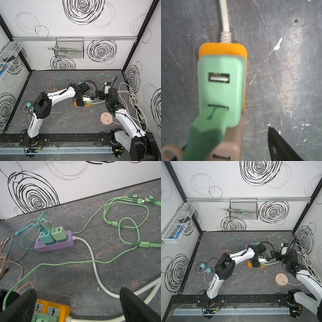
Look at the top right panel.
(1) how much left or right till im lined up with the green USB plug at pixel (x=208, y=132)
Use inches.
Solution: Left 0.4 in
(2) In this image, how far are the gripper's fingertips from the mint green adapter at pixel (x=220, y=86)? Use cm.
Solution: 6.2 cm
